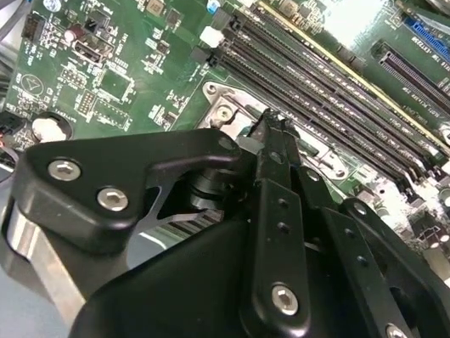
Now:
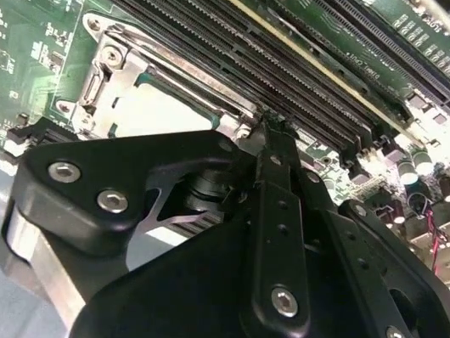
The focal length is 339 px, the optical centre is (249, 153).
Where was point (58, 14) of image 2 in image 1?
[181, 84]
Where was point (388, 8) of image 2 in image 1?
[435, 73]
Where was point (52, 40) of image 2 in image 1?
[170, 103]
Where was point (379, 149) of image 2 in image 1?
[431, 178]
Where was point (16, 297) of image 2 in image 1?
hidden
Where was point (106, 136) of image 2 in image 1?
hidden
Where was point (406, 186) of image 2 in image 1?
[448, 208]
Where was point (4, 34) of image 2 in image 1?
[130, 100]
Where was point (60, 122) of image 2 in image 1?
hidden
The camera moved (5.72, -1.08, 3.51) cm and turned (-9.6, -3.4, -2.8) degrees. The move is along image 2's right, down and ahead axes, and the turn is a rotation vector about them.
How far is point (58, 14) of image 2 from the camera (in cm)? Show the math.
In image 1: (181, 84)
Lens distortion: small
With the camera's turn undone = (181, 84) rotated by (9.6, 3.4, 2.8) degrees = (204, 20)
Parallax in x = 204 - 58 = 146 px
Pixels from centre = 204 - 249 = -45 px
Depth = (focal length * move right - pixels from centre * move ahead) / parallax = (339 * 5.72 - (-45) * 3.51) / 146 = (1939.08 - (-157.95)) / 146 = 2097.03 / 146 = 14.4 cm
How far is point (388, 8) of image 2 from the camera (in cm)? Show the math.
In image 1: (435, 73)
Lens distortion: small
With the camera's turn undone = (435, 73) rotated by (9.6, 3.4, 2.8) degrees = (479, 17)
Parallax in x = 479 - 388 = 91 px
Pixels from centre = 479 - 249 = 230 px
Depth = (focal length * move right - pixels from centre * move ahead) / parallax = (339 * 5.72 - 230 * 3.51) / 91 = (1939.08 - 807.3) / 91 = 1131.78 / 91 = 12.4 cm
